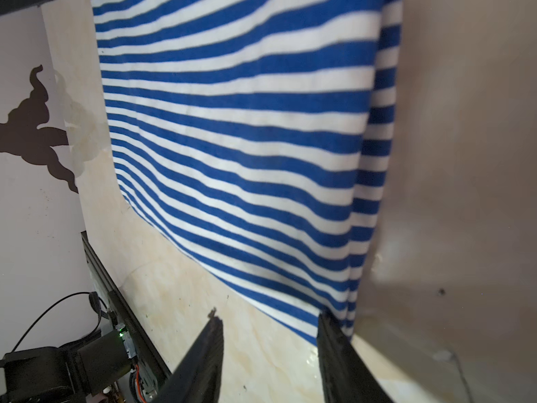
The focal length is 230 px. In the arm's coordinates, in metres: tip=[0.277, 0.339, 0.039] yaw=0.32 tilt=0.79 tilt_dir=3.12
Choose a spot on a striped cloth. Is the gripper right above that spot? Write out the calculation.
Striped cloth: at (249, 90)
Where the gripper would land: (291, 307)
Error right in the image ≈ -0.009 m
Error up in the image ≈ 0.086 m
Image right, in the arm's axes = (cos(yaw), sin(yaw)) = (cos(0.32), sin(0.32)) = (0.949, 0.315)
Image up, in the arm's axes = (-sin(yaw), cos(yaw)) = (-0.315, 0.949)
Move = error right · image right + error up · image up = -0.009 · (0.949, 0.315) + 0.086 · (-0.315, 0.949) = (-0.036, 0.079) m
Target = tip + move = (0.277, 0.339) + (-0.036, 0.079) = (0.241, 0.418) m
Length of the move = √((-0.036)² + 0.079²) = 0.087 m
Lined up (within 0.02 m)? 0.087 ≥ 0.02, so no
